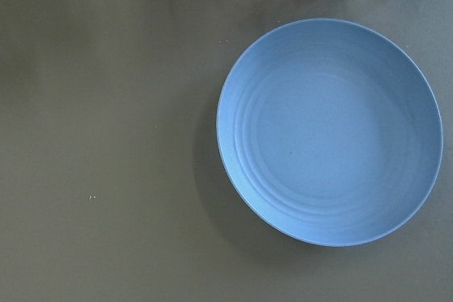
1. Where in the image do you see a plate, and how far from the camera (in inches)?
<330, 131>, 15.3 in
